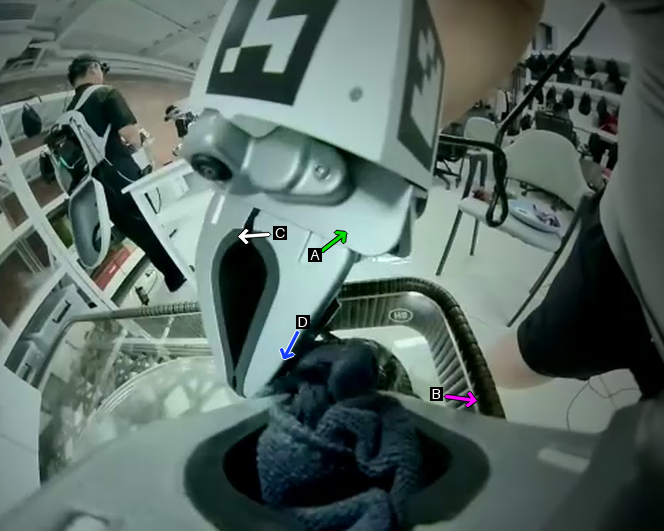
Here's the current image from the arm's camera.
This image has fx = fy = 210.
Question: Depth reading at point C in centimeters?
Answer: approx. 11.6 centimetres

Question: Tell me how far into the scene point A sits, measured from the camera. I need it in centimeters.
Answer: approx. 9.3 centimetres

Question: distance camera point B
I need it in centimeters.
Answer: approx. 9.6 centimetres

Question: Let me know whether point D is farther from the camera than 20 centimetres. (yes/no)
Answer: no

